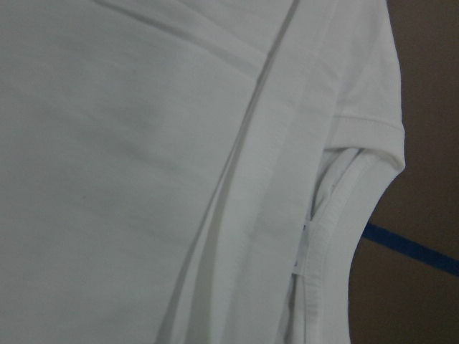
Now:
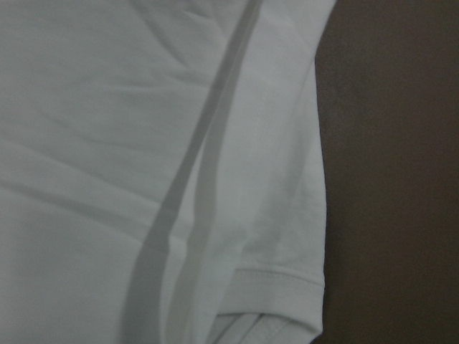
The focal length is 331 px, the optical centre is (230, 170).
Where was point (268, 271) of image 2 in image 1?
[363, 118]
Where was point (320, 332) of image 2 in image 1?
[404, 168]
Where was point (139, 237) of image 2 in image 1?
[265, 82]
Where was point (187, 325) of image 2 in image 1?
[308, 150]
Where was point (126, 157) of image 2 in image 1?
[249, 21]
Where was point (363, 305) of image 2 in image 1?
[432, 153]
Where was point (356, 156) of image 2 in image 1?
[416, 42]
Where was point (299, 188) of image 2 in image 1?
[378, 60]
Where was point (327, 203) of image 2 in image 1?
[398, 75]
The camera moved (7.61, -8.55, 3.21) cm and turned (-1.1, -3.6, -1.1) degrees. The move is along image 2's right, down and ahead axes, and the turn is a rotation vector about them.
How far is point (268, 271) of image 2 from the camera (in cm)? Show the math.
In image 1: (363, 118)
Lens distortion: small
Without the rotation = (363, 118) rotated by (1.1, 3.6, 1.1) degrees = (389, 113)
Shift in y = 113 − 271 = -158 px
Pixels from centre = 113 − 170 = -57 px
Depth = (focal length × move down − pixels from centre × move ahead) / shift = (331 × (-8.55) − (-57) × 3.21) / (-158) = (-2830.05 − (-182.97)) / (-158) = -2647.08 / (-158) = 16.8 cm
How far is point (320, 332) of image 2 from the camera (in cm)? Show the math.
In image 1: (404, 168)
Lens distortion: small
Without the rotation = (404, 168) rotated by (1.1, 3.6, 1.1) degrees = (432, 165)
Shift in y = 165 − 332 = -167 px
Pixels from centre = 165 − 170 = -5 px
Depth = (focal length × move down − pixels from centre × move ahead) / shift = (331 × (-8.55) − (-5) × 3.21) / (-167) = (-2830.05 − (-16.05)) / (-167) = -2814 / (-167) = 16.9 cm
